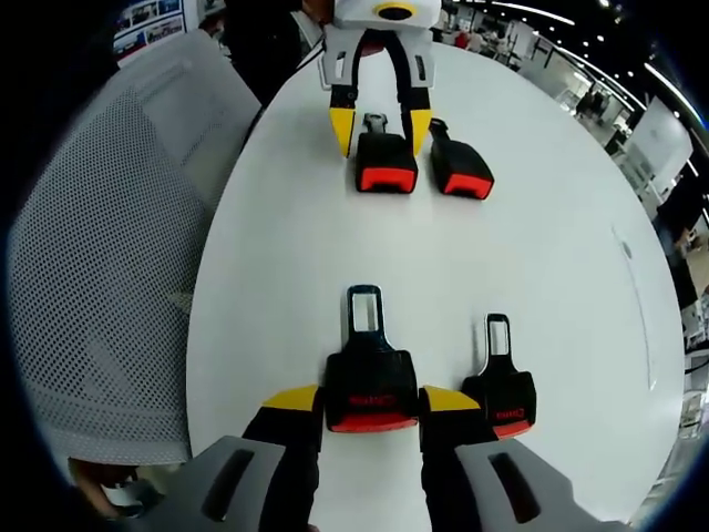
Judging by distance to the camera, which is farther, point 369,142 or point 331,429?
point 369,142

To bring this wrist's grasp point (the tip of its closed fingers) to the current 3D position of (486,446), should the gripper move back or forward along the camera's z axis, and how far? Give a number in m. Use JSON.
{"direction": "back", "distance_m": 0.073}

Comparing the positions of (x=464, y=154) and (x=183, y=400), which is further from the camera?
(x=464, y=154)

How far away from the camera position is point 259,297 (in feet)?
0.518

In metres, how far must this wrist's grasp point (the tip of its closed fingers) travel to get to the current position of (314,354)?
0.041

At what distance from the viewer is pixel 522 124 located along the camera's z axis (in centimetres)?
32.4

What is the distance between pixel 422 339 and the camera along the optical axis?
0.497 feet

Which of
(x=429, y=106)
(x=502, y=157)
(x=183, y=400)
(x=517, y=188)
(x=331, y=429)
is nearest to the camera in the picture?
(x=331, y=429)

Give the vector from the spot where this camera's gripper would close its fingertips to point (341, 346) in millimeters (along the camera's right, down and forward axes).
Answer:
(-17, -15, 22)

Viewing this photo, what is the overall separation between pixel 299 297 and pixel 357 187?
0.358 feet

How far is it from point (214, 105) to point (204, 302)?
0.819 feet

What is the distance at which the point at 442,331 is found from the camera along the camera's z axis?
15.4 cm

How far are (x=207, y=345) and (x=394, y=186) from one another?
0.198m

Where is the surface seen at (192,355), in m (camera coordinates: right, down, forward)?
(-0.127, 0.061, 0.135)

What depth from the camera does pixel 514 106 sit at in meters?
0.374

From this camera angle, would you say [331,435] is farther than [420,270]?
No

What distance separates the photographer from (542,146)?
29.4 centimetres

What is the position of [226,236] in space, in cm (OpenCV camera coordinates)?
(-11.6, -3.3, 17.8)

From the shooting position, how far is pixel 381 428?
0.106m

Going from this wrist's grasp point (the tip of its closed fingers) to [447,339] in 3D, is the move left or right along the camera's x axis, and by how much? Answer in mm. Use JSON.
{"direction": "right", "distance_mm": 56}

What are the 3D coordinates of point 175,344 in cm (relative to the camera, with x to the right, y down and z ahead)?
(-15.7, 5.9, 14.6)

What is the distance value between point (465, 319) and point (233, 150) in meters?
0.323

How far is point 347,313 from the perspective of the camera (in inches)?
6.16

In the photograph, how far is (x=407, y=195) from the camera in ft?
0.668

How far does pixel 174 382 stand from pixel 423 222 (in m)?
0.252

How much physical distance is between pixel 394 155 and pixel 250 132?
216mm

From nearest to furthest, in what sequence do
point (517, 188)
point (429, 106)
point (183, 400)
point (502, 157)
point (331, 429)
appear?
point (331, 429) < point (183, 400) < point (429, 106) < point (517, 188) < point (502, 157)
